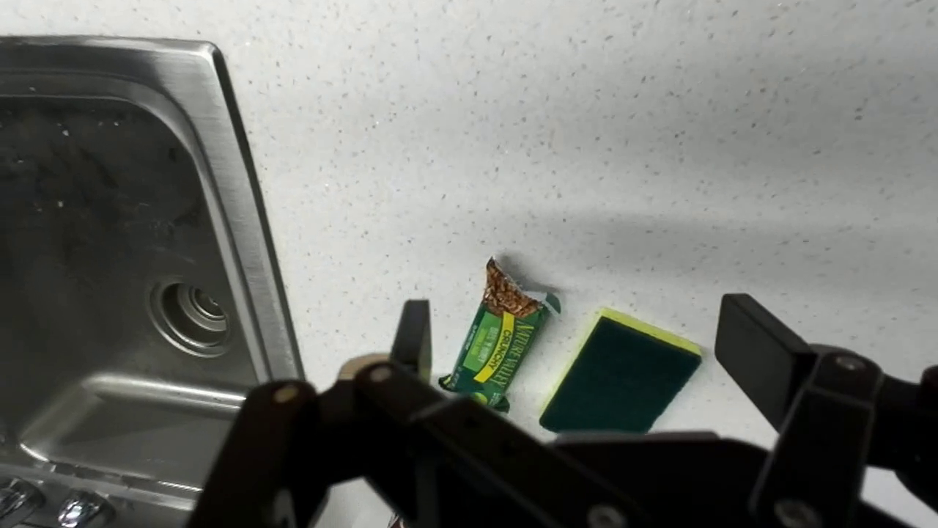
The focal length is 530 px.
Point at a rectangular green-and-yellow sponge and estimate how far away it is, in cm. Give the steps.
Pixel: (633, 367)
Edge pixels: (574, 359), (662, 410)
Size in pixels = √((662 − 574)² + (410 − 359)²) = 102 px
Physical size ≈ 7.1 cm
Distance from the camera = focal length × physical size / size in pixels = 530 × 7.1 / 102 = 36.9 cm
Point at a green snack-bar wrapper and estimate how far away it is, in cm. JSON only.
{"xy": [513, 312], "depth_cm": 34.9}
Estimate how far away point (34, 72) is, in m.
0.36
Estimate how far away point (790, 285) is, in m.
0.32
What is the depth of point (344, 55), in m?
0.31
